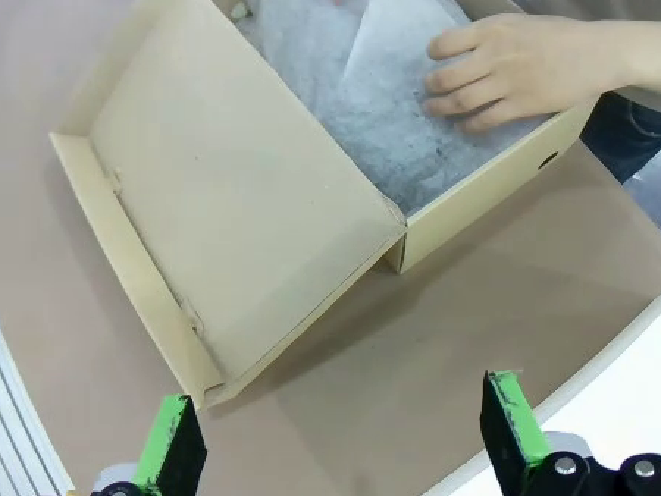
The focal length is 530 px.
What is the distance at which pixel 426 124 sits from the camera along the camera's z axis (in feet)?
1.426

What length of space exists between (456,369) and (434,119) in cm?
21.1

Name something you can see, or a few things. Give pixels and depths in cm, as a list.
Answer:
- box [247, 226]: 41.8 cm
- paper [363, 94]: 44.1 cm

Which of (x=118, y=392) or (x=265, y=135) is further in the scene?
(x=118, y=392)

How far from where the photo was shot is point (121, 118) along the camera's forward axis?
0.509 metres

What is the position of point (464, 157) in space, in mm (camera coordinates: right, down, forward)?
(112, -76, 432)

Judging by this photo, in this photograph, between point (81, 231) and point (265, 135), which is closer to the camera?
point (265, 135)

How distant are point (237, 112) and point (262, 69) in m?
0.041

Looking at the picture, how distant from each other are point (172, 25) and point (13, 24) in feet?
1.234

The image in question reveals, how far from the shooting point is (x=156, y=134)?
478mm

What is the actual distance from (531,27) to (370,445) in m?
0.351

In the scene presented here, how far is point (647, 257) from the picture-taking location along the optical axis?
0.446 metres

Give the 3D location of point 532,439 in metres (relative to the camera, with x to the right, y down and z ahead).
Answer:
(0.044, 0.042, 0.104)

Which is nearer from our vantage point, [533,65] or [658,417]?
[533,65]

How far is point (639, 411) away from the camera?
0.384m

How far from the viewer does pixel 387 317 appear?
0.450 meters

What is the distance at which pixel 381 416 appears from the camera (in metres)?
0.423

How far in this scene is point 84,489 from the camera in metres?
0.417
